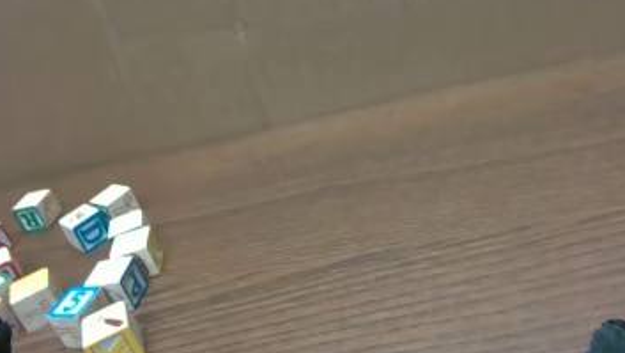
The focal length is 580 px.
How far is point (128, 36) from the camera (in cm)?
63.3
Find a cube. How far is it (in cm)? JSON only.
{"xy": [112, 332], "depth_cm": 36.5}
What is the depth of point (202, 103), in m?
0.660
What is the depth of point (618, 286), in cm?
31.9
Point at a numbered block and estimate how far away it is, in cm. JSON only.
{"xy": [38, 210], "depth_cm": 58.3}
